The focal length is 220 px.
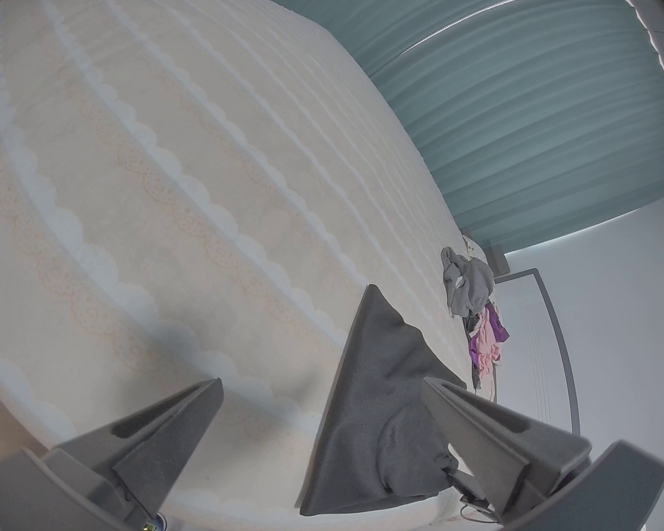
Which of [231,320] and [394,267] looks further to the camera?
[394,267]

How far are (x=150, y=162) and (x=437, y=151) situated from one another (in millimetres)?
1655

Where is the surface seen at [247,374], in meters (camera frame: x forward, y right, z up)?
(0.119, -0.053, -0.067)

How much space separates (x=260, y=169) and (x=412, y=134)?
153.2 cm

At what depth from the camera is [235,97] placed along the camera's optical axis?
0.584 ft

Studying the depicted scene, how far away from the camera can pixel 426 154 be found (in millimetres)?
1370

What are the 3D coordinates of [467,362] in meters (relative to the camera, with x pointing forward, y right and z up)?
(0.568, 0.423, -0.293)

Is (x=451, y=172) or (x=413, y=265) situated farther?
(x=451, y=172)

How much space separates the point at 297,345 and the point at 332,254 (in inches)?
3.91

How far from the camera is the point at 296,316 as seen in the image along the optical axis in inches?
6.38

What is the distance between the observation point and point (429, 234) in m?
0.566

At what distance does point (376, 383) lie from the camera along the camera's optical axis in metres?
0.193

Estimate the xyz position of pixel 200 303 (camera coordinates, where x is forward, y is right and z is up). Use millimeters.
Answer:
(112, -76, -21)

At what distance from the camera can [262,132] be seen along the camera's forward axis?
194 millimetres

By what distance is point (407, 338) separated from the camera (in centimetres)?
25.3

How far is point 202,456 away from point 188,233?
13.2 cm

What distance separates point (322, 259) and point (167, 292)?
135mm

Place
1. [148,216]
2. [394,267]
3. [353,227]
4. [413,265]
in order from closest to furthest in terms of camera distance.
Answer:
[148,216], [353,227], [394,267], [413,265]

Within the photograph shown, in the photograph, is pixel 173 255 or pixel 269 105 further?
pixel 269 105

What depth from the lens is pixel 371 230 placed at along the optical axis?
0.296 metres

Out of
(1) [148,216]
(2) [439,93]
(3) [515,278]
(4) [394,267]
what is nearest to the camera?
(1) [148,216]

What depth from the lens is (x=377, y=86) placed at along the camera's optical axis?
3.893 ft

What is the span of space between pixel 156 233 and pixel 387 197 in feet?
1.202
